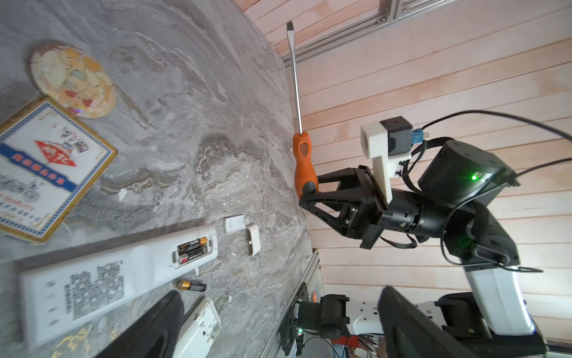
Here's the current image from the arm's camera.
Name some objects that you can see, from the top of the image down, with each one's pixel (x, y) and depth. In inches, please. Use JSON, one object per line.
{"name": "round food-print coaster", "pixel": [78, 83], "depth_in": 7.1}
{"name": "white plastic device", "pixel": [233, 224], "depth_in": 14.3}
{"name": "white plastic device", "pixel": [254, 242], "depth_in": 15.8}
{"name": "AA battery", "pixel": [190, 245], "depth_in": 10.0}
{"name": "AA battery", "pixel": [183, 284], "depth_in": 9.9}
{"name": "white plastic device", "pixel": [57, 299], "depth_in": 5.8}
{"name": "white plastic device", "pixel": [197, 334], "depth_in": 9.9}

